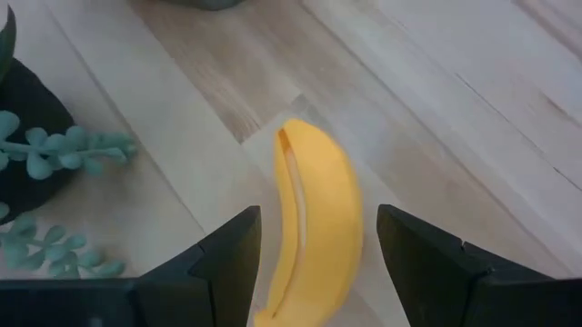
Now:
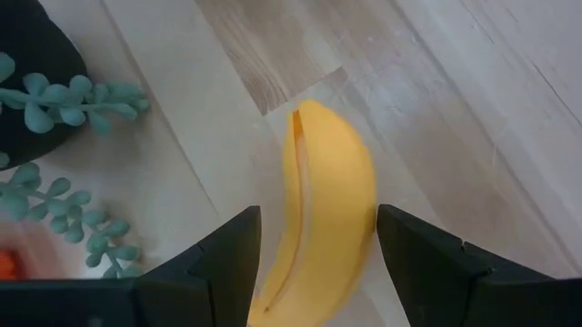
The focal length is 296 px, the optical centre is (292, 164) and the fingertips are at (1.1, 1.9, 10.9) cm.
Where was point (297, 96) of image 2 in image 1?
[269, 123]
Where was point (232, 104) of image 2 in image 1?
[211, 138]
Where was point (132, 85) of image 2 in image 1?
[119, 133]
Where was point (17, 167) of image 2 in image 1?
[14, 219]
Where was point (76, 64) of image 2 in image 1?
[67, 120]
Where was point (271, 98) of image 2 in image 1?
[245, 128]
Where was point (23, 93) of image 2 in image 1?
[25, 144]
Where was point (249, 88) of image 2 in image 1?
[225, 122]
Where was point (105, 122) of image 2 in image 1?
[98, 165]
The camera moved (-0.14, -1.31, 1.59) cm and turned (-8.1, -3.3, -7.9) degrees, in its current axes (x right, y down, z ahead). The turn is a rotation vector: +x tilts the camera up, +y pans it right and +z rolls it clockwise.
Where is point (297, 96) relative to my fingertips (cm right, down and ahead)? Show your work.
Same point in image 1: (269, 123)
Lens distortion: small
Without the rotation = (269, 123) rotated by (8.1, 3.3, 7.9) degrees = (295, 78)
Parallax in y = 78 - 96 = -18 px
Pixels from centre = 78 - 164 = -86 px
Depth = (focal length · move down - pixels from centre · move ahead) / parallax = (296 · (-1.31) - (-86) · 1.59) / (-18) = (-387.76 - (-136.74)) / (-18) = -251.02 / (-18) = 13.9 cm
Right of the camera = (x - centre x) · depth / focal length = (297 - 292) · 13.9 / 296 = 0.2 cm
Down from the camera = (y - centre y) · depth / focal length = (96 - 164) · 13.9 / 296 = -3.2 cm
Offset = (right, down, depth) - fingertips = (0.2, -3.2, 13.9) - (1.1, 1.9, 10.9) = (-0.9, -5.1, 3.0) cm
Is that point where the fingertips would close? no
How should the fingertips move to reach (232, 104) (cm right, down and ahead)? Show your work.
Same point in image 1: (211, 138)
Lens distortion: small
Without the rotation = (211, 138) rotated by (8.1, 3.3, 7.9) degrees = (235, 86)
Parallax in y = 86 - 104 = -18 px
Pixels from centre = 86 - 164 = -78 px
Depth = (focal length · move down - pixels from centre · move ahead) / parallax = (296 · (-1.31) - (-78) · 1.59) / (-18) = (-387.76 - (-124.02)) / (-18) = -263.74 / (-18) = 14.7 cm
Right of the camera = (x - centre x) · depth / focal length = (232 - 292) · 14.7 / 296 = -3.0 cm
Down from the camera = (y - centre y) · depth / focal length = (104 - 164) · 14.7 / 296 = -3.0 cm
Offset = (right, down, depth) - fingertips = (-3.0, -3.0, 14.7) - (1.1, 1.9, 10.9) = (-4.1, -4.9, 3.8) cm
Is that point where the fingertips would close? no
